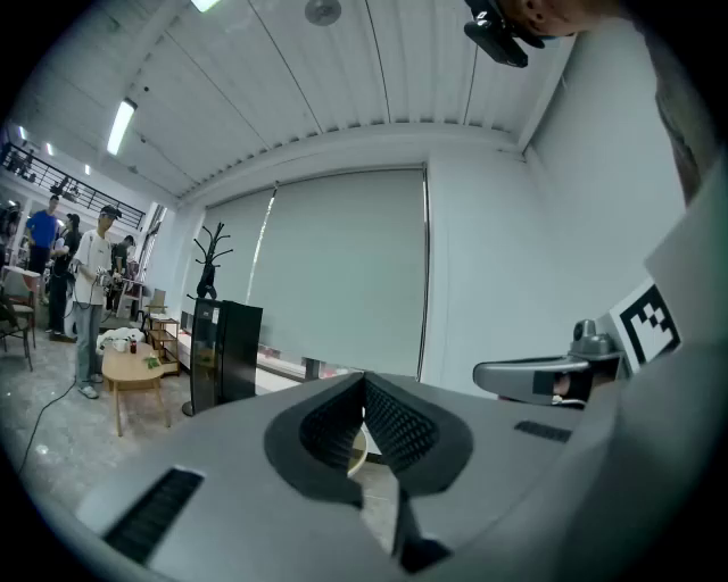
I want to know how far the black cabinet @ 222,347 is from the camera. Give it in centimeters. 93.4 cm from the camera.
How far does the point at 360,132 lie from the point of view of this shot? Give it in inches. Looks like 52.7 in.
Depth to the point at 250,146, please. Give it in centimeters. The point at 250,146 sits about 151.5 cm away.
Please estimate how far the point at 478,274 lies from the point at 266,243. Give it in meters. ~1.996 m
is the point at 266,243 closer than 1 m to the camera No
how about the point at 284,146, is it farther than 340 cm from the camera No
